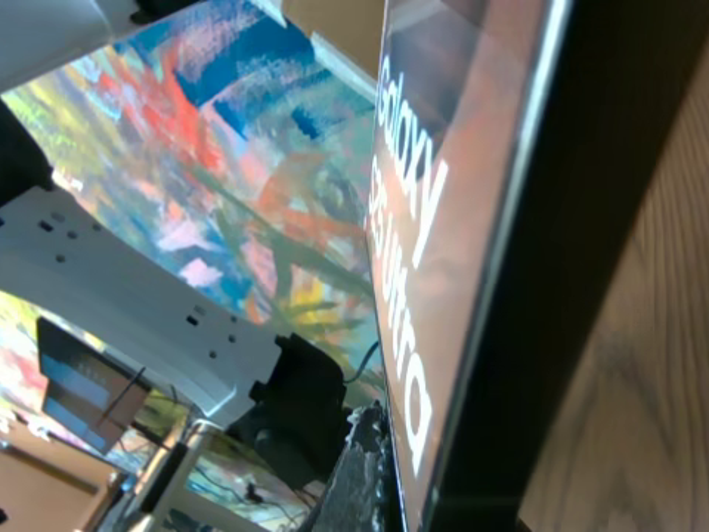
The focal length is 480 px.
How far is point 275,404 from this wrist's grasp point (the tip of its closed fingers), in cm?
28.1

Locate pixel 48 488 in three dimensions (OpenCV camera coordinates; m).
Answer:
(-1.969, 1.436, 3.236)

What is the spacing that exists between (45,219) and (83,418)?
80.37 inches

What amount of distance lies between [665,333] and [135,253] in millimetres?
354

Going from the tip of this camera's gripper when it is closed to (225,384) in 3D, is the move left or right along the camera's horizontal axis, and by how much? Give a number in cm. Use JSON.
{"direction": "left", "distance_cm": 9.5}

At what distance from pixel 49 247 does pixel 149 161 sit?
2.917 feet

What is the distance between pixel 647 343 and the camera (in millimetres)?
290

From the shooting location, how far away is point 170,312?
1.108 ft

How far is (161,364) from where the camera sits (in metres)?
0.330

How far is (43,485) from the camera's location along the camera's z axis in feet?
10.663

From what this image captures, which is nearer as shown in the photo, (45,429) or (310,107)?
(310,107)

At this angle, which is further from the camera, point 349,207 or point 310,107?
point 349,207

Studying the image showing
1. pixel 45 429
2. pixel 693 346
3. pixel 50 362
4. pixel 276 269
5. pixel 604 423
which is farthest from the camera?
pixel 45 429

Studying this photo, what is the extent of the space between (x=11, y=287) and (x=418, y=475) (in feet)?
1.053

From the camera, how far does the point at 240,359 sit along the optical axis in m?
0.350

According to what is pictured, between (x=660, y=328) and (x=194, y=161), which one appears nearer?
(x=660, y=328)

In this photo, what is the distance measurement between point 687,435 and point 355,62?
2.400 ft

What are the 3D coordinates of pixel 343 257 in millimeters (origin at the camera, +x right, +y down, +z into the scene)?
(-23, -19, 1135)

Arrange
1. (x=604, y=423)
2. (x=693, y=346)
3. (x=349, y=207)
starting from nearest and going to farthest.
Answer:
1. (x=693, y=346)
2. (x=604, y=423)
3. (x=349, y=207)

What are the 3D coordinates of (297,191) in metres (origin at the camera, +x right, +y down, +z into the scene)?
(-0.119, -0.160, 1.039)

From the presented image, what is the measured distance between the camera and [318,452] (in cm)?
36.7

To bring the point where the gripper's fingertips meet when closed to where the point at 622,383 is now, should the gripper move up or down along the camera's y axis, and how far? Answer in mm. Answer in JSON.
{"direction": "down", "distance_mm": 40}

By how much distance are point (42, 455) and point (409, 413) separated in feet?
12.680

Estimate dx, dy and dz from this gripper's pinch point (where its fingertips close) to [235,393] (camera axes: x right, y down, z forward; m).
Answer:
(-0.088, 0.054, 0.243)

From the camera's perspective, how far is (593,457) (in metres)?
0.275

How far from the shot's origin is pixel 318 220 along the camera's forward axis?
1082 mm

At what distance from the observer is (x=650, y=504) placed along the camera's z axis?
0.230 m
